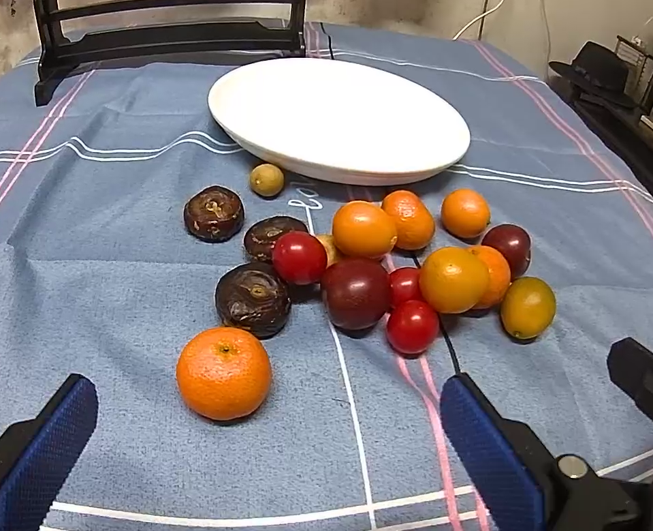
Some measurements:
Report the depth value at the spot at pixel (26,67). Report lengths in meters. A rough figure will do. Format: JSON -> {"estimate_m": 0.48}
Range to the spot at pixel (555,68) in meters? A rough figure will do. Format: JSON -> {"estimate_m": 1.14}
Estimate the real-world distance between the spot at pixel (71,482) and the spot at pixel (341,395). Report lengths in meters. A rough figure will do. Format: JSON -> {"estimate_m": 0.14}
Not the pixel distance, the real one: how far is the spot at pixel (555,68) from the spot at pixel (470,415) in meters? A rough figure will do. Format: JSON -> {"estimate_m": 1.46}
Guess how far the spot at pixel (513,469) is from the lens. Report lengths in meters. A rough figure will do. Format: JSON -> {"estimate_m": 0.07}
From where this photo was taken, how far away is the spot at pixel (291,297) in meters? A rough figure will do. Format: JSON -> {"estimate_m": 0.26}
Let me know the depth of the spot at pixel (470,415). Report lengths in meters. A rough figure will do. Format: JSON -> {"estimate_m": 0.10}
